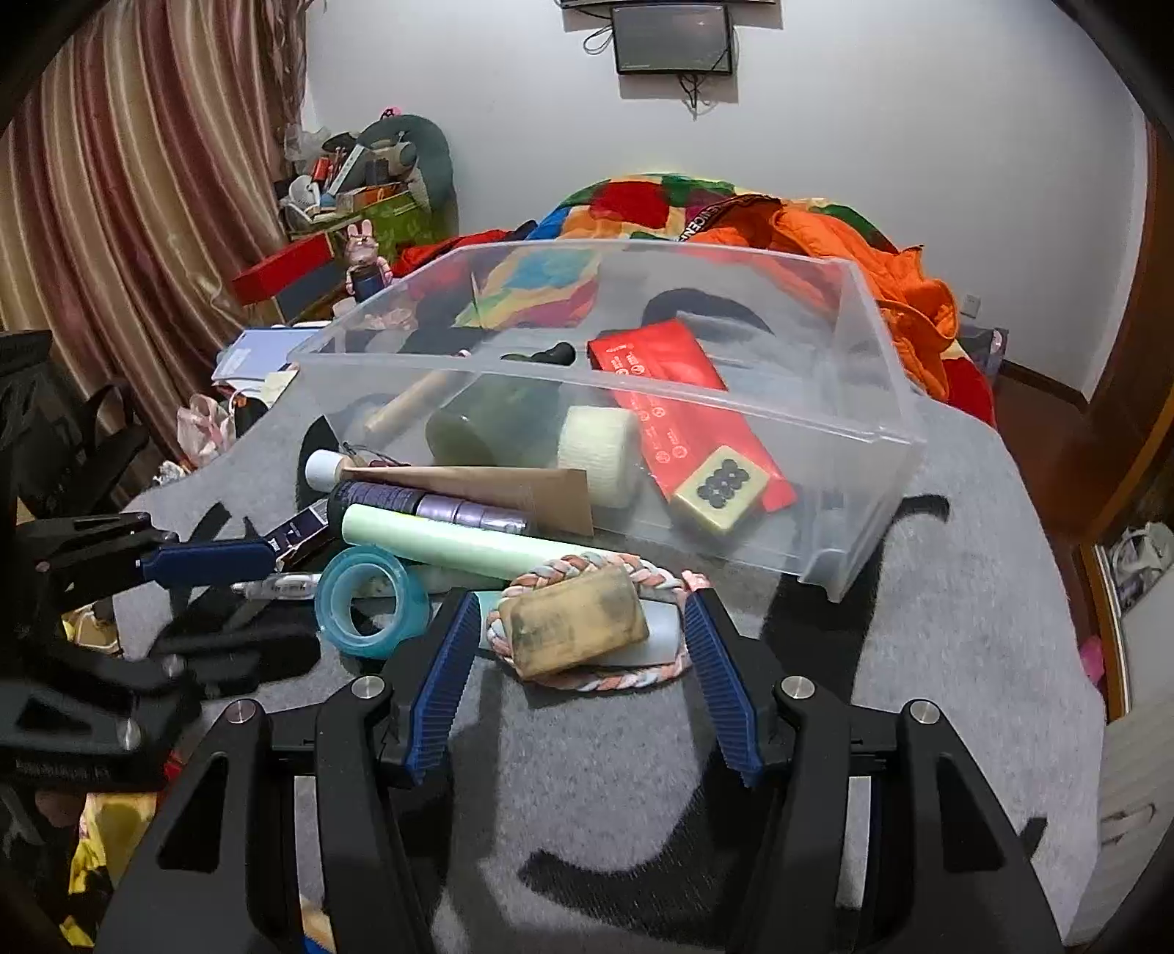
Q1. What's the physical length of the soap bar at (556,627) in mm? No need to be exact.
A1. About 39 millimeters.

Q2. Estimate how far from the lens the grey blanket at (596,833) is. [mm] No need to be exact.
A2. About 98 millimeters.

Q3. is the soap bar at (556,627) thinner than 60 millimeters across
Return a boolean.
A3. True

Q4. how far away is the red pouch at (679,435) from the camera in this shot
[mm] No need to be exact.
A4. About 129 millimeters.

